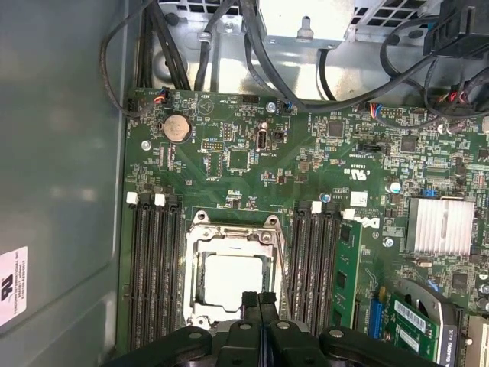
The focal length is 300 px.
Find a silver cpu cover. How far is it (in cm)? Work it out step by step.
Location: (233, 260)
Edges: (185, 268), (281, 273)
Size in the image = √((281 - 185)² + (273 - 268)²) = 96 px
Actual size ≈ 7.5 cm
Distance = focal length · actual size / size in the image = 300 · 7.5 / 96 = 23.4 cm
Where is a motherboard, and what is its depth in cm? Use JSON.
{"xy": [348, 215], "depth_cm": 21.8}
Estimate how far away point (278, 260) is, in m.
0.237
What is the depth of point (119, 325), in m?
0.240
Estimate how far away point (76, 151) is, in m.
0.171
